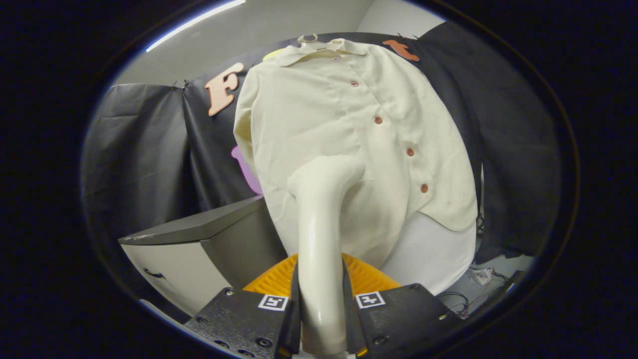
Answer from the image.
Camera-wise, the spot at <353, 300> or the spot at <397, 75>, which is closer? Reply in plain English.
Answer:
Of the spot at <353, 300> and the spot at <397, 75>, the one in front from the camera's view is the spot at <353, 300>.
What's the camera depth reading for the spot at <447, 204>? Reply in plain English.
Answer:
From the lens, the spot at <447, 204> is about 9.3 inches away.
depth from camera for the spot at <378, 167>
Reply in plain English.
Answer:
The estimated depth of the spot at <378, 167> from the camera is 9.9 inches.
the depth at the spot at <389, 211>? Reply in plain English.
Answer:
Along the camera's viewing axis, the spot at <389, 211> is 9.8 inches out.
